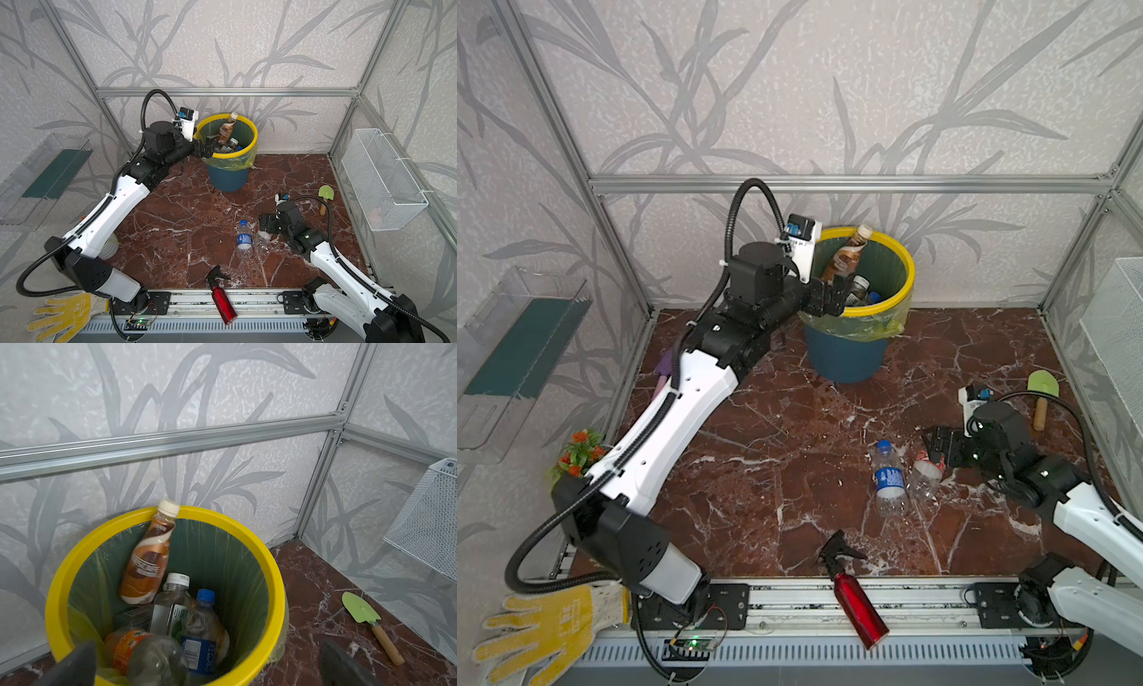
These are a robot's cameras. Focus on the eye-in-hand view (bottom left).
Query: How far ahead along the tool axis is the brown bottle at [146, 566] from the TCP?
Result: 22.2 centimeters
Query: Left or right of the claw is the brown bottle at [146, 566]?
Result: left
